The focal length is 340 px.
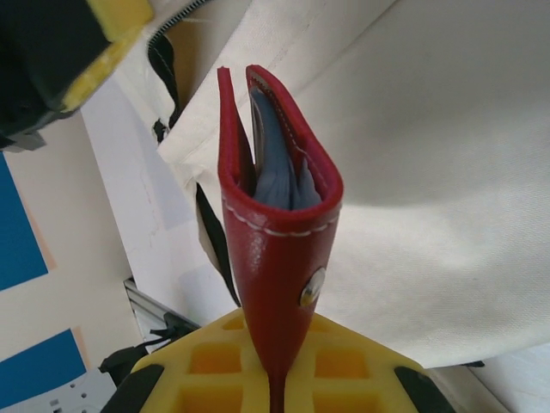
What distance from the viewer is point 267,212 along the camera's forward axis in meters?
0.05

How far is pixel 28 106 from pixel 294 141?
126mm

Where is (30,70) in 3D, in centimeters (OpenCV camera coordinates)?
(-9.3, -5.2, 12.9)

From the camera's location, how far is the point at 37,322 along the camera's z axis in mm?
636

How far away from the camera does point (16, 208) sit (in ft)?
2.00

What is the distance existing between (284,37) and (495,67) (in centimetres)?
8.8

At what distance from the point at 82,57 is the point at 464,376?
268 millimetres

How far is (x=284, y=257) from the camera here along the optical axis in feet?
0.16

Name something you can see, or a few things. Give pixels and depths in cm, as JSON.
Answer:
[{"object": "pencil case", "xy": [275, 232], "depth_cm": 4.7}]

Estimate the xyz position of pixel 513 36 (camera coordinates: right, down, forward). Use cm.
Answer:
(9.0, -6.3, 12.4)

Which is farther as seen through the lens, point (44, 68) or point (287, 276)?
point (44, 68)

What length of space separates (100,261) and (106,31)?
26.56 inches

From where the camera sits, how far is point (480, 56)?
0.13 meters

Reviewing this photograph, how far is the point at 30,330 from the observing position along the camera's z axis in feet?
2.06

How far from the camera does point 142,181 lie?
0.50 meters

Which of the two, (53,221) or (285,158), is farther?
(53,221)

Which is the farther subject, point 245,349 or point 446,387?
point 446,387

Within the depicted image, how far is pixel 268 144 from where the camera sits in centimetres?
7.1
